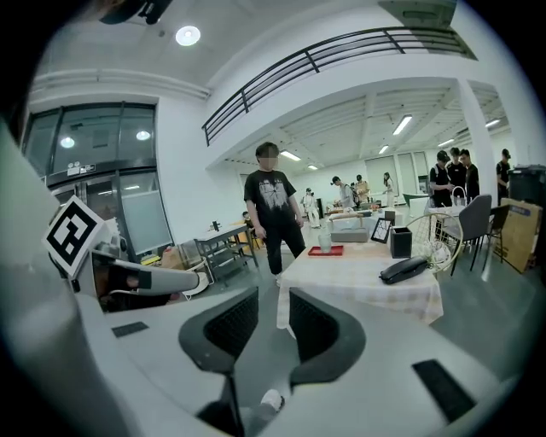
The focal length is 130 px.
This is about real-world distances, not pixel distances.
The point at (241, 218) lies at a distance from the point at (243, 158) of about 1.80 meters.
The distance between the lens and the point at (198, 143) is 2.78 meters.
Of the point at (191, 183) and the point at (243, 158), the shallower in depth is the point at (191, 183).
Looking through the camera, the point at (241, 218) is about 3.77 meters away.
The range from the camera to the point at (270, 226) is 1.22 meters.
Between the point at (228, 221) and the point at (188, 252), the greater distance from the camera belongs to the point at (228, 221).
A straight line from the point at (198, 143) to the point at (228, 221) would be 2.24 meters long.
